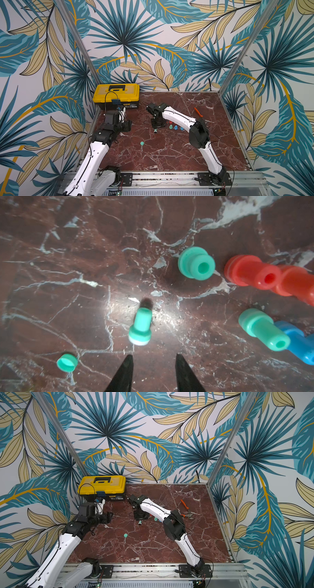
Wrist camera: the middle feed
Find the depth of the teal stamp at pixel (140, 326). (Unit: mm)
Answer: Approximately 127 millimetres
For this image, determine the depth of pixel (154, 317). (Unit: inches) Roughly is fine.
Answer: Approximately 6 inches
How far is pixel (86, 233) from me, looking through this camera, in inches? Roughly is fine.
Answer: Approximately 4 inches
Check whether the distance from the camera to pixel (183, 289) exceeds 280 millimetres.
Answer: No
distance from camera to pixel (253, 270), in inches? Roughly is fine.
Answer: Approximately 4 inches
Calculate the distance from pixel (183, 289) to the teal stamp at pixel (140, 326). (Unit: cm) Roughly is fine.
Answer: Approximately 6 centimetres
